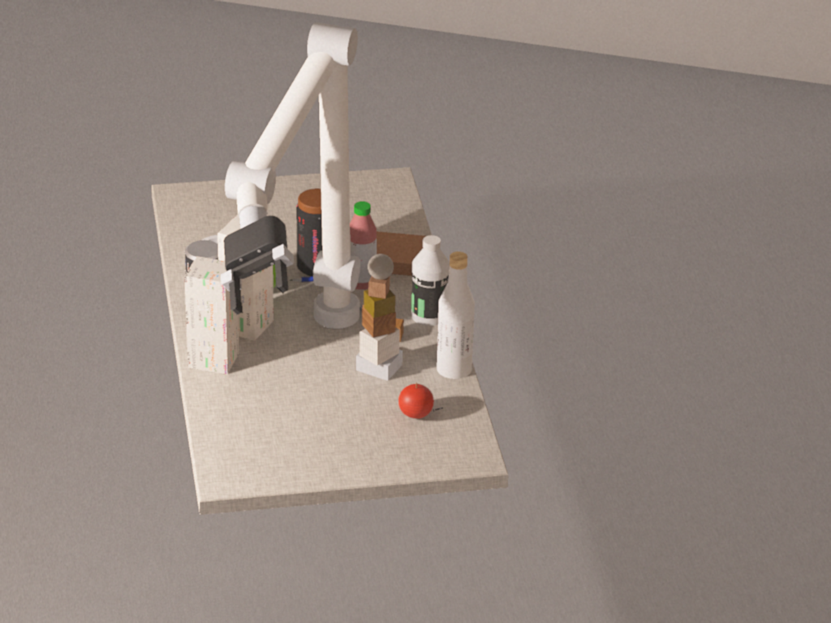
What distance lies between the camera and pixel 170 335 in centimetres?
544.2

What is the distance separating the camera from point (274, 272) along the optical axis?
14.339 feet

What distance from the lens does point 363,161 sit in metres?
6.072

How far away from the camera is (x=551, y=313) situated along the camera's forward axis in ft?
18.192

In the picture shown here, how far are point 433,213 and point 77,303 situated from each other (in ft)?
2.963

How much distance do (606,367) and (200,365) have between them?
4.647 feet

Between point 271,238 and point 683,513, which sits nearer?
point 271,238

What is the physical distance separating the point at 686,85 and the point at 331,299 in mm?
2361

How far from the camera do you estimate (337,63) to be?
13.126 feet

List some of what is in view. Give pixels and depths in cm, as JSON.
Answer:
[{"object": "block", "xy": [379, 304], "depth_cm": 411.8}]

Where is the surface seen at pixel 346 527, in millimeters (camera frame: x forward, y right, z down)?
(4907, -139, 432)

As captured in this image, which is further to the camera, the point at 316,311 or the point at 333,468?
the point at 316,311

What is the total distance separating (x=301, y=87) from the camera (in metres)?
3.983

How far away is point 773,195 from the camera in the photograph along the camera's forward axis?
5.985m

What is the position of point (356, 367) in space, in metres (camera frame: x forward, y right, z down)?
(4.213, -0.101, 0.097)

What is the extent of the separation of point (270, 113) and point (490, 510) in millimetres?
1664

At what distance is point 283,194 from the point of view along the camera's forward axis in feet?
15.361

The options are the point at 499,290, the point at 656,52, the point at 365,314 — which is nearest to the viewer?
the point at 365,314
